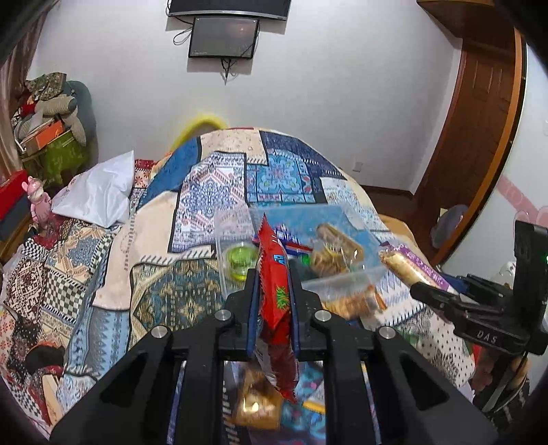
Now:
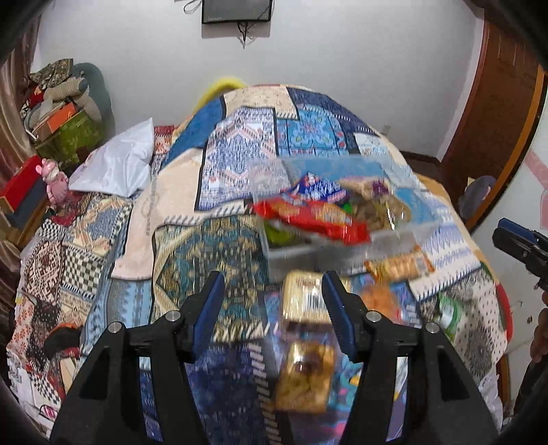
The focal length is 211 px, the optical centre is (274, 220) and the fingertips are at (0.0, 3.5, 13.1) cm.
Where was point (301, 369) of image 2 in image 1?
[255, 392]
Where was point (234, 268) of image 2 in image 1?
[201, 306]
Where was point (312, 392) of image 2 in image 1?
[266, 412]
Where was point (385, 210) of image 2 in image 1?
[340, 255]
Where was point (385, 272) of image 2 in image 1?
[336, 312]
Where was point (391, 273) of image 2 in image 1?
[341, 312]
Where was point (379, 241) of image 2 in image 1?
[333, 283]
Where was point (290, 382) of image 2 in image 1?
[246, 403]
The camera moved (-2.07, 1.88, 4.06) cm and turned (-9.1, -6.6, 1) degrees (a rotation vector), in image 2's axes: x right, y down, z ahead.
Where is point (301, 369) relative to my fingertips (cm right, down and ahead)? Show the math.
Match in image 1: (255, 392)
Lens distortion: too large to triangulate
Estimated depth: about 15.5 cm
Right of the camera: about 2.4 cm
Down from the camera: about 13.4 cm
From the fingertips = (right, down, depth) - fingertips = (2.4, 13.4, 15.5) - (0.0, 3.5, 13.1) = (2.4, 9.9, 2.4) cm
If I closed now, would that point be between the fingertips? no
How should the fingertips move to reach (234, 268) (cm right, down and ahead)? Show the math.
Match in image 1: (201, 306)
Lens distortion: too large to triangulate
Estimated depth: about 25.9 cm
Right of the camera: about -5.1 cm
Down from the camera: about 6.0 cm
From the fingertips = (right, down, depth) - fingertips = (-5.1, 6.0, 25.9) - (0.0, 3.5, 13.1) = (-5.1, 2.5, 12.8) cm
If I closed now, would that point be between the fingertips? no
